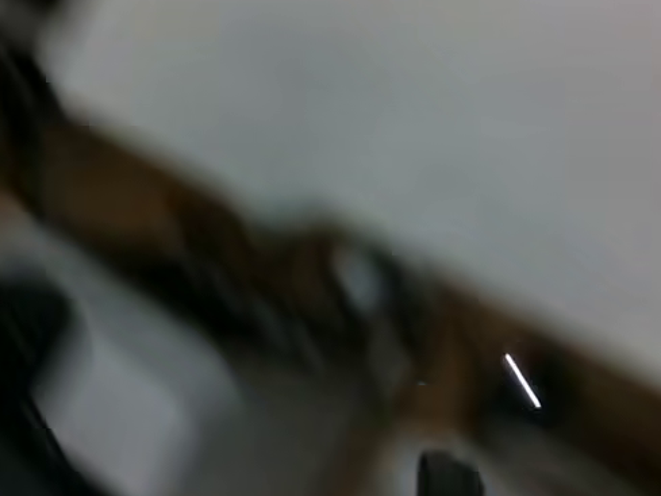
In this photo, does the point at 645,352 lie less than 30 inches from the point the shot was taken from? Yes
quick check: the point at 587,281 or the point at 431,104 closer to cam? The point at 587,281
Work out how far the point at 614,134 is from the camera's viewpoint. 18.0 inches
distance the point at 495,248 and the point at 431,104 4.3 inches
Seen from the camera, which is farther off, the point at 238,154 or the point at 495,248? The point at 238,154
Report the depth value at the point at 426,184. 20.9 inches
